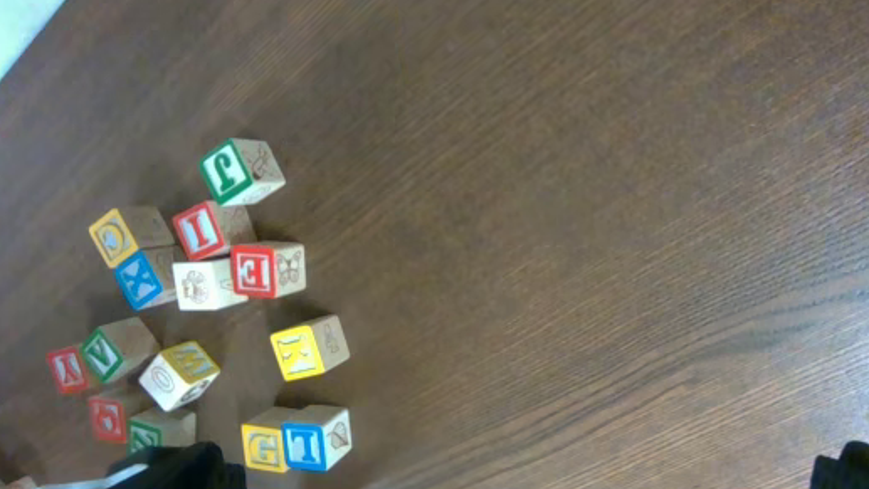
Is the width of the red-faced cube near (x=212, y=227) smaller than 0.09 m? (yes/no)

Yes

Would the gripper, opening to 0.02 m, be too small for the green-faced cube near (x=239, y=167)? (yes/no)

Yes

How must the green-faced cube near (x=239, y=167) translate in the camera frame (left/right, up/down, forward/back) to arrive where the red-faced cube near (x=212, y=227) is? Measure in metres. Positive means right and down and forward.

(-0.022, 0.034, 0.013)

